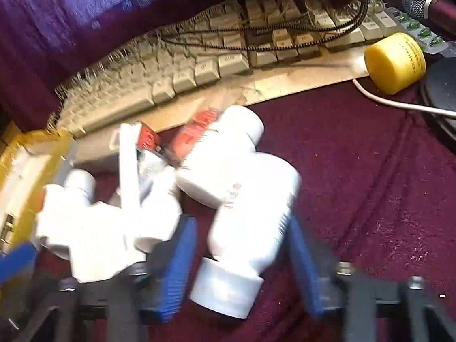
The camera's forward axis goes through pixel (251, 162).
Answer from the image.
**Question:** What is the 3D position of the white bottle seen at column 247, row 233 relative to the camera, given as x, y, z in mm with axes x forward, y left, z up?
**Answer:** (104, -3, -33)

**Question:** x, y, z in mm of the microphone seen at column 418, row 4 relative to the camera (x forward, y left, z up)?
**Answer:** (177, -188, 160)

